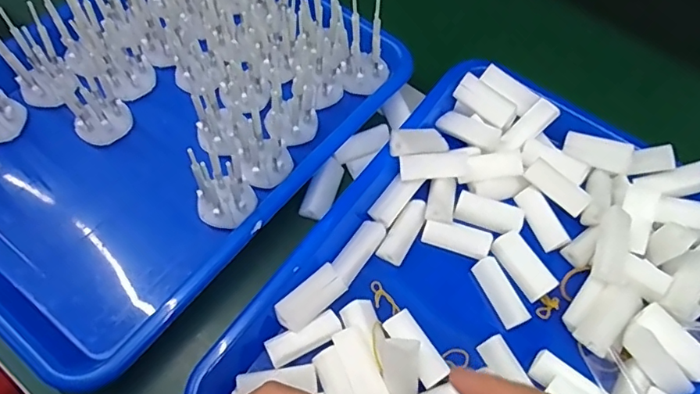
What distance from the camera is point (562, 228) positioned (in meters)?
0.362

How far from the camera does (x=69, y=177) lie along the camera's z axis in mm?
375

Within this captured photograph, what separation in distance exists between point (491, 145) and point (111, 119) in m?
0.278

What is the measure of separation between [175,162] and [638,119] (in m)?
0.978

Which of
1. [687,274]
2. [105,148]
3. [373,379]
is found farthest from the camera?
[105,148]

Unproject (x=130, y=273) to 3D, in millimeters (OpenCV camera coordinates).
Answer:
(-144, 50, 342)

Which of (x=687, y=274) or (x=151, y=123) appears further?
(x=151, y=123)

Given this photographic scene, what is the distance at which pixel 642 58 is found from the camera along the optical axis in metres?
1.003

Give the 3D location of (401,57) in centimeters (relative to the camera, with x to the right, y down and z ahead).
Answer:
(4.0, -10.9, 40.7)

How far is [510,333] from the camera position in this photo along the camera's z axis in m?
0.334

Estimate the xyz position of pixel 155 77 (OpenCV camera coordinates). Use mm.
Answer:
(-153, -94, 411)

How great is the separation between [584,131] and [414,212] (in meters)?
0.139

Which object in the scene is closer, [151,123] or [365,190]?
[365,190]

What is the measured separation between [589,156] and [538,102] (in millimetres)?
53

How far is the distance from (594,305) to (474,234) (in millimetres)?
85

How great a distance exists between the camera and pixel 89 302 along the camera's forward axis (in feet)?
1.080

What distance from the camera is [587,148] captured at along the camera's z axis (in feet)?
1.230

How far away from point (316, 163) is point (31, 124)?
21.4cm

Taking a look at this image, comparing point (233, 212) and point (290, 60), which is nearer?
point (233, 212)

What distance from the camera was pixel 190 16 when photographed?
41.4cm

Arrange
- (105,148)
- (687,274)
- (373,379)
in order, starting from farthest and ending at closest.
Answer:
(105,148), (687,274), (373,379)

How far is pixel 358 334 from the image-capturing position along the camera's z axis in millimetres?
310

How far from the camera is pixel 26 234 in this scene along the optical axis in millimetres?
351
